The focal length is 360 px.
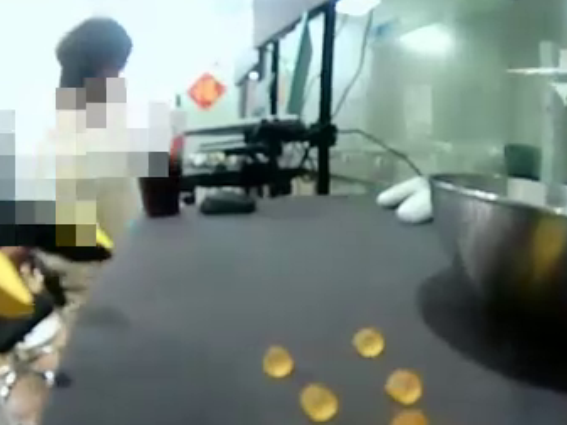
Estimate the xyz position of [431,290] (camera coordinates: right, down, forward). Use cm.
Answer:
(11.5, 6.0, 25.4)

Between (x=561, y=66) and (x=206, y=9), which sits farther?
(x=206, y=9)

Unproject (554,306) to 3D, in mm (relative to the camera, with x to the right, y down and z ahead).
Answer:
(121, 38, 121)

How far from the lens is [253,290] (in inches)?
10.65

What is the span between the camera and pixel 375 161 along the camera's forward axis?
1.22 metres

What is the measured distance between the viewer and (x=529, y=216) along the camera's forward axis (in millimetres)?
117

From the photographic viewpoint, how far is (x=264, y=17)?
1013 mm

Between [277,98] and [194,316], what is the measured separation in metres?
1.31

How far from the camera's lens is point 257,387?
15.4 cm

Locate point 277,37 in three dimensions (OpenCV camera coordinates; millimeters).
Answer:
(-40, -523, 972)

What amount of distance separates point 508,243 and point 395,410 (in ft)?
0.29

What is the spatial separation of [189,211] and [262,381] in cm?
52.8

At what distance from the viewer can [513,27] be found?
0.58m

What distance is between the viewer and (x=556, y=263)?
0.11 m

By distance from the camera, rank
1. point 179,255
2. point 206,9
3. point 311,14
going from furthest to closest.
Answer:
1. point 206,9
2. point 311,14
3. point 179,255

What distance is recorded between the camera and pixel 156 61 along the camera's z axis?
3110 millimetres

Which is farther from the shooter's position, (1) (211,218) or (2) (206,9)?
(2) (206,9)

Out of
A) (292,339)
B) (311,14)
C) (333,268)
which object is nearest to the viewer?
(292,339)

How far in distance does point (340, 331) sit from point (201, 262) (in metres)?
0.19

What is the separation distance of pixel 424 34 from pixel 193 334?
1.01 meters

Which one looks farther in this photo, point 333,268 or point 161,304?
point 333,268

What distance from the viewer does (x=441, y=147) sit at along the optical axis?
884 mm

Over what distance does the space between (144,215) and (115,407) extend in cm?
54.3
